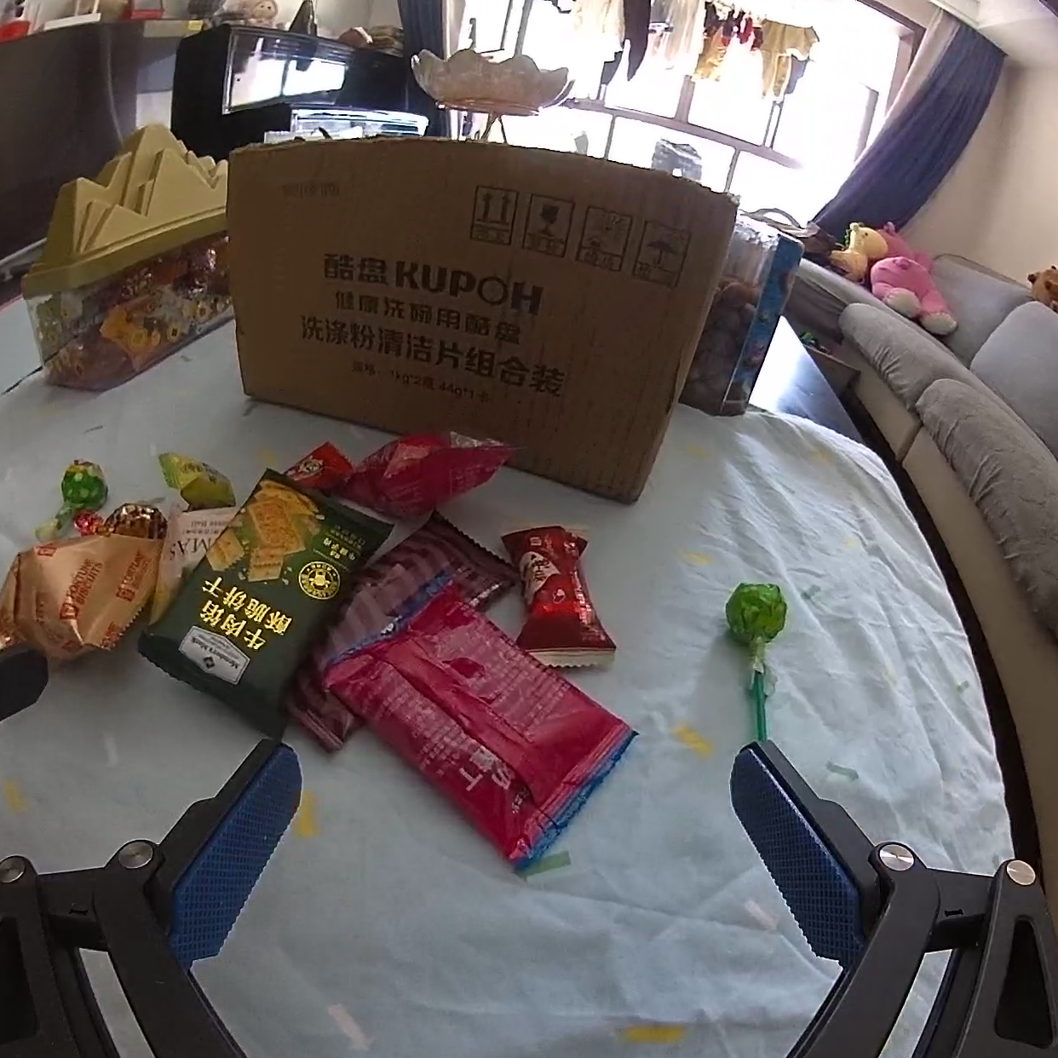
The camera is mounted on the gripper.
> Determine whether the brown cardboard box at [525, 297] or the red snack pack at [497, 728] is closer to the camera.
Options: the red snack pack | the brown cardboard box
the red snack pack
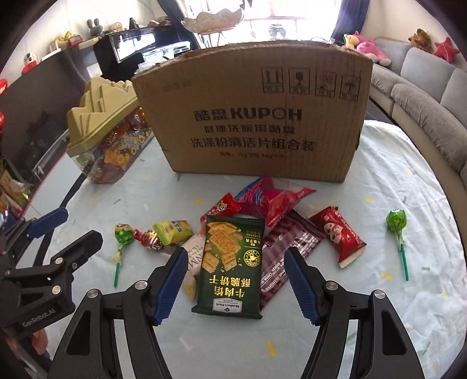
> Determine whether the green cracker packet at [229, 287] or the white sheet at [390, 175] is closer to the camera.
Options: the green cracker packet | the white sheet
the green cracker packet
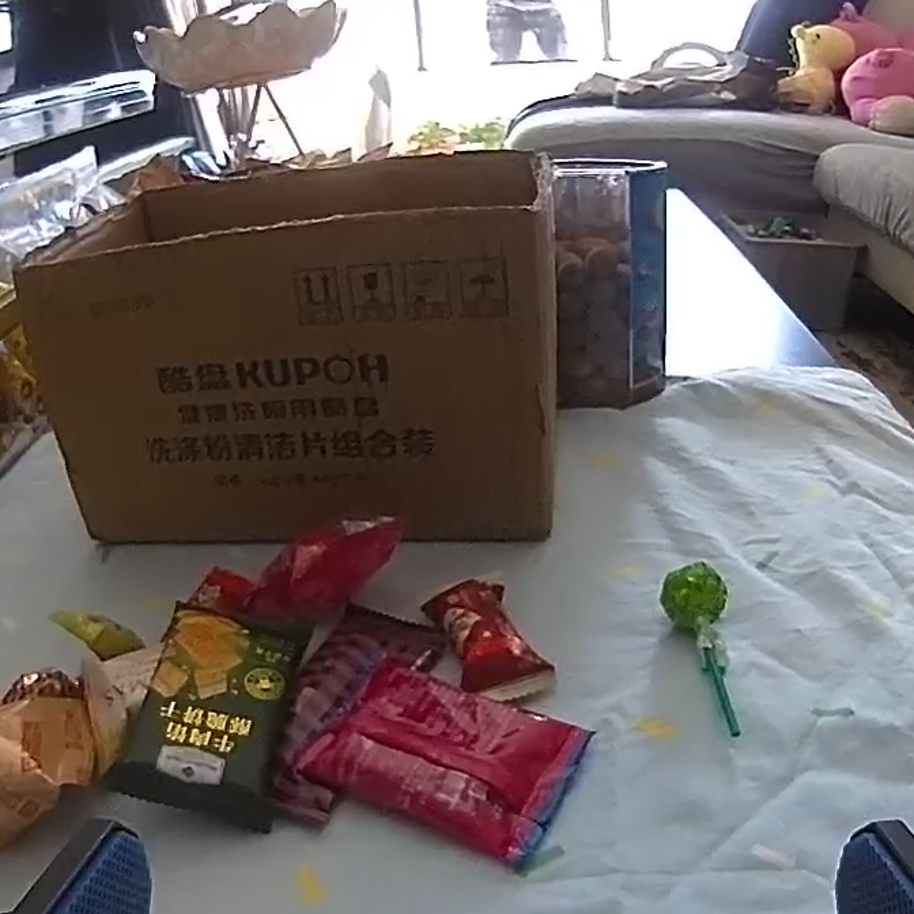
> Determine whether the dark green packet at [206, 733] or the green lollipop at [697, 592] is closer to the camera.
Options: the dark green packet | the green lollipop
the dark green packet
